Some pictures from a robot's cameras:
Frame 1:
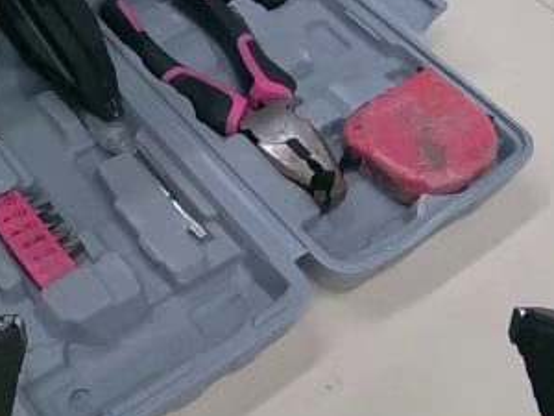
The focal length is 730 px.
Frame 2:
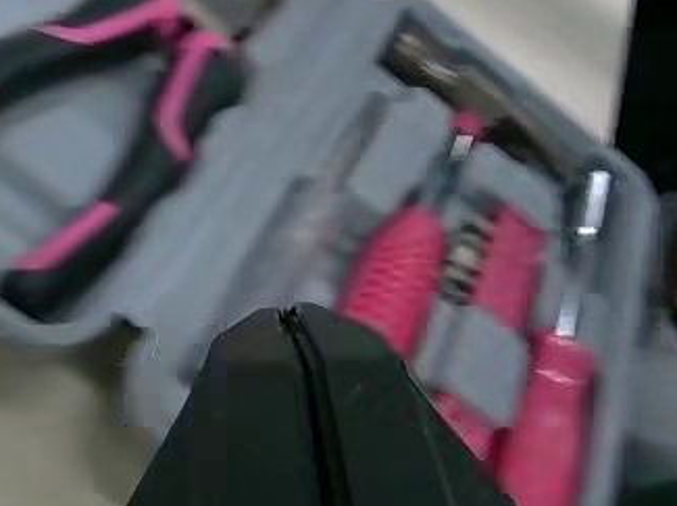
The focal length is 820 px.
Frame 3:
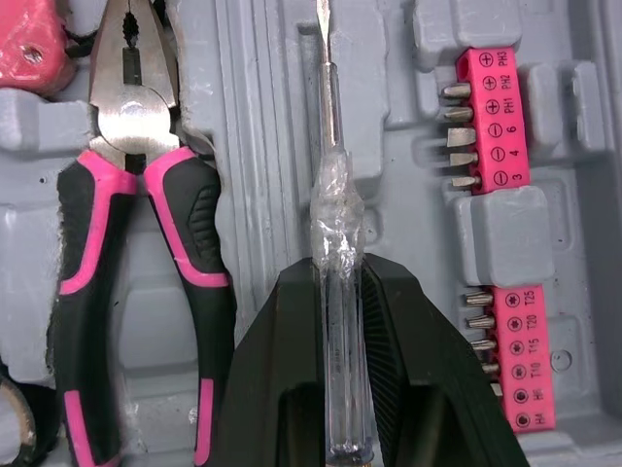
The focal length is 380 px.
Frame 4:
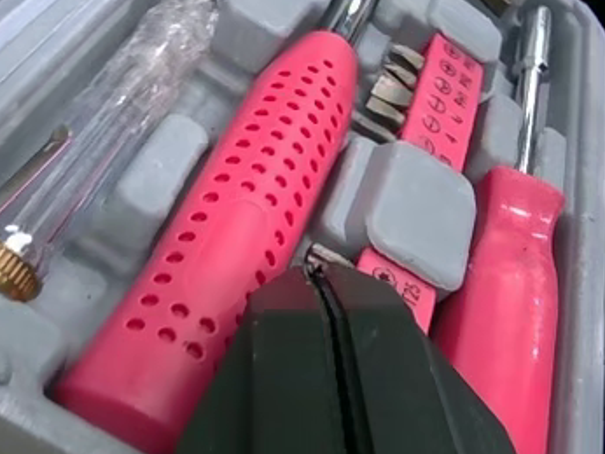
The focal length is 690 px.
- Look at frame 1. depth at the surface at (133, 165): 0.30 m
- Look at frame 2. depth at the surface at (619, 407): 0.24 m
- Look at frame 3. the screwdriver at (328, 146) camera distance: 0.11 m
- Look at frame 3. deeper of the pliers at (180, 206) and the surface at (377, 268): the pliers at (180, 206)
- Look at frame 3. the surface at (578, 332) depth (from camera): 0.13 m
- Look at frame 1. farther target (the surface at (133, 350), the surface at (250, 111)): the surface at (250, 111)
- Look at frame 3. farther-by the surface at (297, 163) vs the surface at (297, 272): 0.03 m
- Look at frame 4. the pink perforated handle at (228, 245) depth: 0.11 m
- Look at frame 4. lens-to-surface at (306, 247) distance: 0.13 m
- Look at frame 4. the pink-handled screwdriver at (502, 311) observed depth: 0.13 m
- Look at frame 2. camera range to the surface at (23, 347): 0.15 m
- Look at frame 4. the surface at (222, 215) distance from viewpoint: 0.11 m
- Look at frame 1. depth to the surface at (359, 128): 0.33 m
